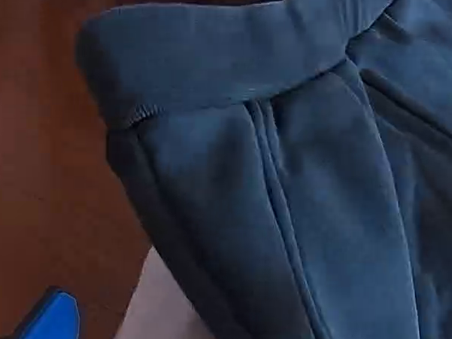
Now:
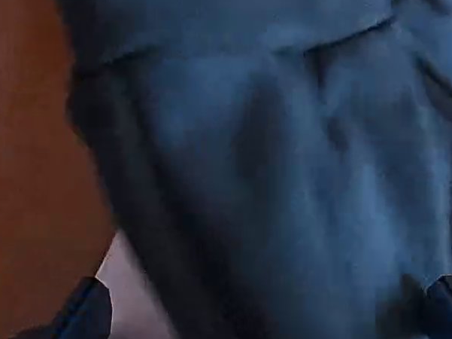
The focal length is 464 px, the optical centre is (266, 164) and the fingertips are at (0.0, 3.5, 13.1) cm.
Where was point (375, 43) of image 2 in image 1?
[331, 82]
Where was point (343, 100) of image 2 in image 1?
[304, 133]
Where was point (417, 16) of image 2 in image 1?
[380, 49]
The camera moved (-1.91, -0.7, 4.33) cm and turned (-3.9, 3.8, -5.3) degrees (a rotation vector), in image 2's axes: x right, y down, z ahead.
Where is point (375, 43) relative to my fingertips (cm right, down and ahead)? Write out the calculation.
Match in image 1: (331, 82)
Lens distortion: small
Without the rotation = (331, 82) rotated by (3.9, -3.8, 5.3) degrees = (309, 55)
Disparity in x = 309 - 375 = -66 px
Pixels from centre = 309 - 266 = 43 px
Depth = (focal length * move right - pixels from centre * move ahead) / disparity = (464 * (-1.91) - 43 * 4.33) / (-66) = (-886.24 - 186.19) / (-66) = -1072.43 / (-66) = 16.2 cm
Right of the camera ~ 4.0 cm
Down from the camera ~ -4.4 cm
Offset = (right, down, depth) - fingertips = (4.0, -4.4, 16.2) - (0.0, 3.5, 13.1) = (4.0, -7.9, 3.1) cm
Between the fingers? no
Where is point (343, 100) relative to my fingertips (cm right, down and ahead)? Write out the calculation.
Match in image 1: (304, 133)
Lens distortion: small
Without the rotation = (304, 133) rotated by (3.9, -3.8, 5.3) degrees = (277, 104)
Disparity in x = 277 - 343 = -66 px
Pixels from centre = 277 - 266 = 11 px
Depth = (focal length * move right - pixels from centre * move ahead) / disparity = (464 * (-1.91) - 11 * 4.33) / (-66) = (-886.24 - 47.63) / (-66) = -933.87 / (-66) = 14.1 cm
Right of the camera = (x - centre x) * depth / focal length = (343 - 266) * 14.1 / 464 = 2.3 cm
Down from the camera = (y - centre y) * depth / focal length = (100 - 164) * 14.1 / 464 = -1.9 cm
Offset = (right, down, depth) - fingertips = (2.3, -1.9, 14.1) - (0.0, 3.5, 13.1) = (2.3, -5.4, 1.0) cm
Between the fingers? no
